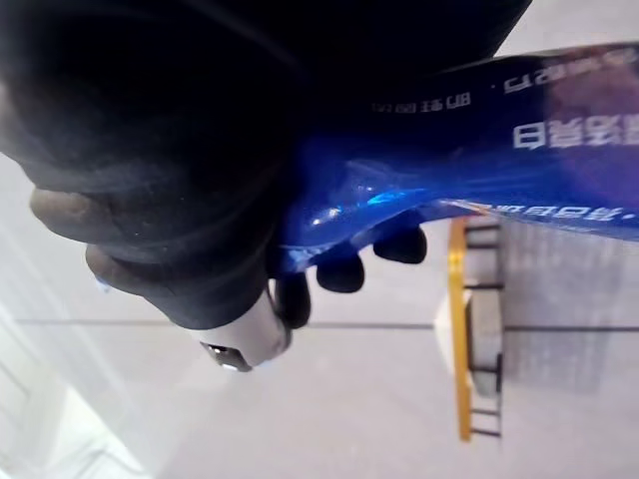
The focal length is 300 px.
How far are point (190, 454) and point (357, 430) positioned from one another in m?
0.57

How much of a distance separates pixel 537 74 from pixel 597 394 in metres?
0.59

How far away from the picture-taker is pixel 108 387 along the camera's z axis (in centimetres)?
91.3

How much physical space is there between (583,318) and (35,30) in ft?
1.80

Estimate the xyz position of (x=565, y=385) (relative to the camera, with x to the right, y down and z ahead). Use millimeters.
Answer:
(392, 209, 460)

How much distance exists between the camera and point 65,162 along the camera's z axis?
5.2 centimetres

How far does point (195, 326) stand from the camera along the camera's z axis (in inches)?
3.56

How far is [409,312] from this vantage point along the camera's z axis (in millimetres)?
497

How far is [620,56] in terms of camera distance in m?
0.06

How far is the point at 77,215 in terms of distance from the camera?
0.208ft

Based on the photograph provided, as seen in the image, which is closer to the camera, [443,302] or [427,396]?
[443,302]

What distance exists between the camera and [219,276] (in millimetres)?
74

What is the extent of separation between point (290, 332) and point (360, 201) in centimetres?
5.8

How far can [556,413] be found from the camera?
495 mm

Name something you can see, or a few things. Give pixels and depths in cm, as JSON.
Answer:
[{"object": "blue tube", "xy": [479, 170], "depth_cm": 7.0}]

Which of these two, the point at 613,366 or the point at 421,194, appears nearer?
the point at 421,194

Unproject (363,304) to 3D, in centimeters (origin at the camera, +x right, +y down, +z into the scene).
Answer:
(9.0, 9.4, 52.0)

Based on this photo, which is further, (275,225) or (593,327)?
(593,327)
